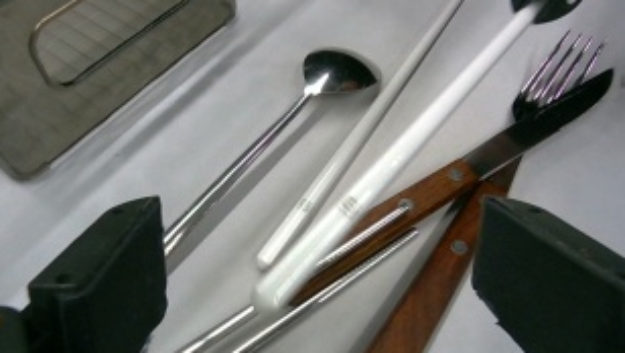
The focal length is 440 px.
point (589, 250)–the wooden-handled fork at (445, 272) distance: 9.5 cm
point (611, 222) compared to the wooden-handled fork at (445, 272), nearer: the wooden-handled fork at (445, 272)
point (573, 86) vs point (589, 250) nearer: point (589, 250)
proximity winner point (494, 100) vs point (449, 197): point (449, 197)
lens-to-point (59, 297) distance: 6.0 cm
depth at point (35, 29): 15.2 cm
3D dist point (449, 197) to point (611, 222): 7.3 cm
